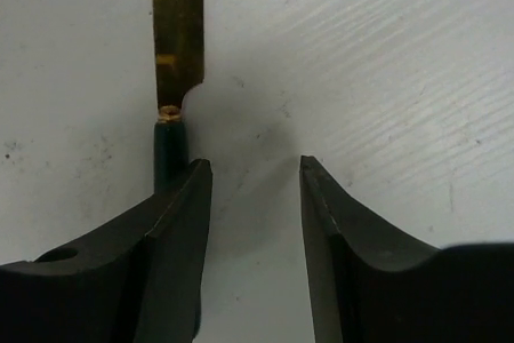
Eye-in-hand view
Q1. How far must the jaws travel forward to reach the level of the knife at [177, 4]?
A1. 4 cm.

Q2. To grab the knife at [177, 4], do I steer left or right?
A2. Left.

